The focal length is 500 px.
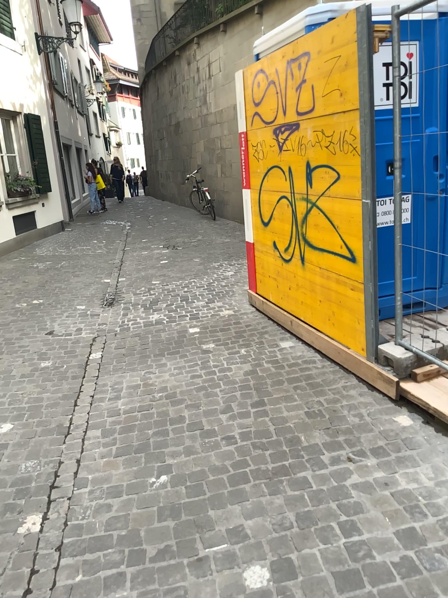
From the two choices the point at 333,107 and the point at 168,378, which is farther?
the point at 168,378

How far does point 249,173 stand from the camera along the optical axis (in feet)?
14.5

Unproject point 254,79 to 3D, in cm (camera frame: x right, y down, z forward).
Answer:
(26, -173, 403)

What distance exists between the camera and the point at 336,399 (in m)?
2.97

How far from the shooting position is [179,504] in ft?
7.31

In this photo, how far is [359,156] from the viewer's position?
2.77m

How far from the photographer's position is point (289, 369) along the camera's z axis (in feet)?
11.3

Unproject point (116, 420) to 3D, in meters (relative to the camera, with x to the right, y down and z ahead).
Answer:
(-0.64, 0.77, 3.00)

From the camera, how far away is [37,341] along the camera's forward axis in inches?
171

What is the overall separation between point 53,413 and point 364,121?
8.32 ft

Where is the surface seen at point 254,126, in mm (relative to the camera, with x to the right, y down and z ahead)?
(263, -1393, 4152)

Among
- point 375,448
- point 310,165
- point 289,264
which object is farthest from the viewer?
point 289,264

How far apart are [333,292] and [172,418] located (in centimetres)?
136

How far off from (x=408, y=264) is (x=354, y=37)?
6.06 ft

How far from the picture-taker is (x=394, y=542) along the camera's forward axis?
1896mm

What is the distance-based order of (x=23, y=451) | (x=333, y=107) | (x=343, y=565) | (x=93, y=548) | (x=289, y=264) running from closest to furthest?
(x=343, y=565)
(x=93, y=548)
(x=23, y=451)
(x=333, y=107)
(x=289, y=264)

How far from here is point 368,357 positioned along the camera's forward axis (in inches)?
122

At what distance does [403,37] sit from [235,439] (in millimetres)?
2836

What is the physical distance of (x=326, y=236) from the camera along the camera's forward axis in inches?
131

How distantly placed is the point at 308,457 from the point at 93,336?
2551 millimetres

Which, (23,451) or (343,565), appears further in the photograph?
(23,451)

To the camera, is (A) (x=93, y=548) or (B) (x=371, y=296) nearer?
(A) (x=93, y=548)

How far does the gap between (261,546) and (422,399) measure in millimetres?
1276
